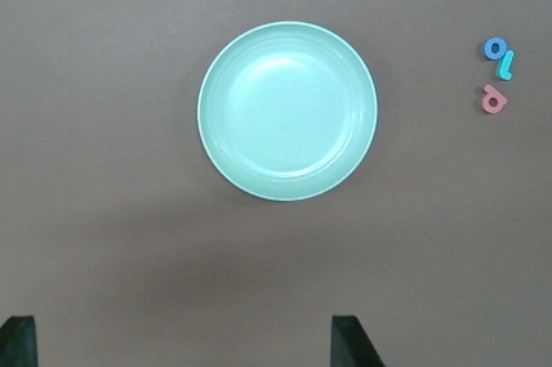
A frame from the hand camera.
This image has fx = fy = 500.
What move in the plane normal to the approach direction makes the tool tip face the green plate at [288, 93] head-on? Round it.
right by 0.09 meters, up by 0.08 meters
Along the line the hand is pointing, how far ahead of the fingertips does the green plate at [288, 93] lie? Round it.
0.41 meters
